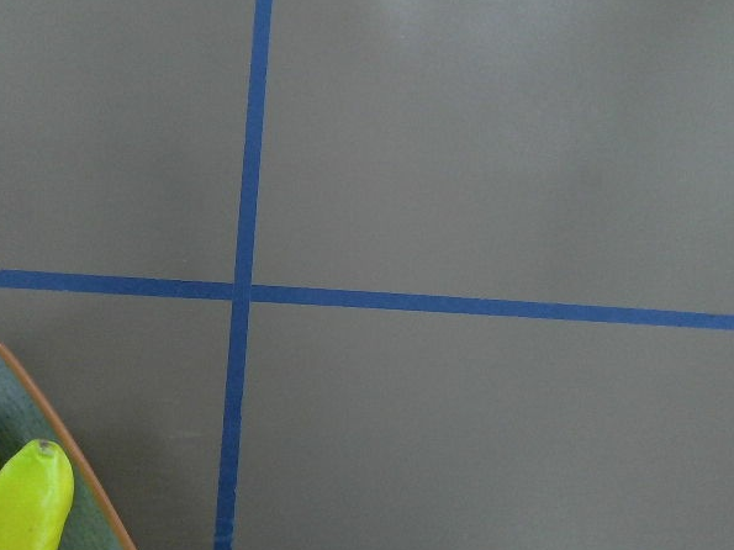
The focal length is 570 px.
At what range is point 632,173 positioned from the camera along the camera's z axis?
38.3cm

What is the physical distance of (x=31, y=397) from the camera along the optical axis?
0.26 m

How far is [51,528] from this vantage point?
0.24 m

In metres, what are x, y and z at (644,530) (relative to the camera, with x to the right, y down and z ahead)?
(0.173, 0.160, 0.359)

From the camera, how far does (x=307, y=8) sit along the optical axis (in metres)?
0.36

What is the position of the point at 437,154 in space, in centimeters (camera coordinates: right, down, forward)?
(4.4, -7.6, 36.2)

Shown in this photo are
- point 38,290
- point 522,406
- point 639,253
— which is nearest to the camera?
point 38,290

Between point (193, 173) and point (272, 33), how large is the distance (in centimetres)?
10.1

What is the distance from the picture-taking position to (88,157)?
1.076 feet

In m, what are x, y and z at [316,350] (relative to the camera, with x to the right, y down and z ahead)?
(-0.030, 0.045, 0.338)

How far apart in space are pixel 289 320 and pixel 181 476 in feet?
0.34

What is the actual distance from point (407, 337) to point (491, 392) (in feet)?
0.20

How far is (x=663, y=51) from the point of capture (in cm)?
39.6

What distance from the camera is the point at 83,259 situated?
322 millimetres

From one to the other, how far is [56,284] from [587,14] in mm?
379

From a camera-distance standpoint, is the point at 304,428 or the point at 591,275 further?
the point at 591,275

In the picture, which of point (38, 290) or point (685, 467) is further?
point (685, 467)

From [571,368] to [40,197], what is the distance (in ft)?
1.09

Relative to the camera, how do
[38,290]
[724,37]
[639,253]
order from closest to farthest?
[38,290], [639,253], [724,37]

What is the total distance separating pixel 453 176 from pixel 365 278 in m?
0.09

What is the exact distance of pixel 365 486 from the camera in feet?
1.10

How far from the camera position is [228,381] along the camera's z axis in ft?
1.08

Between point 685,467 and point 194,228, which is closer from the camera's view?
point 194,228
